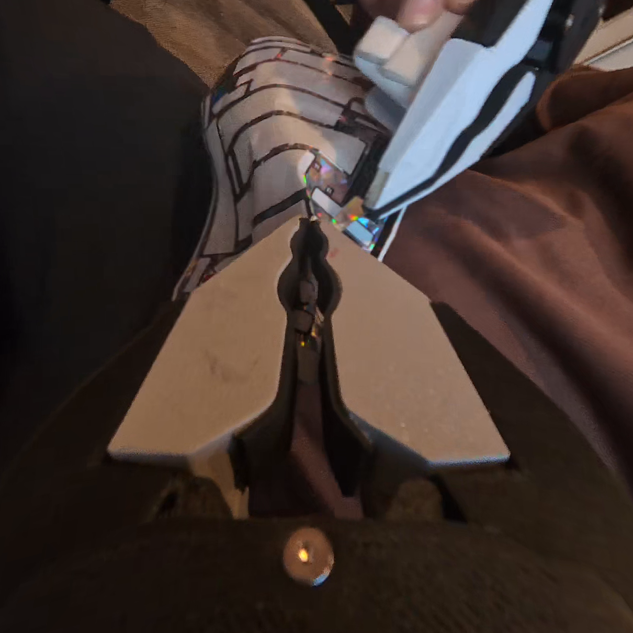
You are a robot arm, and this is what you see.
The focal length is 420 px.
[request] Give me the depth of pixel <365, 490>. Give it in cm.
[reply] around 8.1 centimeters
[request] How far away from the viewer does pixel <120, 46> sit, in cm?
[reply] around 25.1 centimeters
[request] Say the depth of pixel <511, 469>. Give it in cm.
[reply] around 6.7 centimeters
[request] For the log: distance between pixel <120, 46> and pixel <365, 490>, in cm?
[reply] around 30.2 centimeters
[request] What's the depth of pixel <539, 131> in this frame, in cm?
[reply] around 32.6 centimeters
[request] Depth reading at pixel <387, 396>, in cm?
[reply] around 7.7 centimeters
[request] How far from the camera would you say pixel <506, 28> is, in cm?
[reply] around 12.9 centimeters
[request] i need the depth for pixel <435, 510>
Give it in cm.
[reply] around 6.2 centimeters
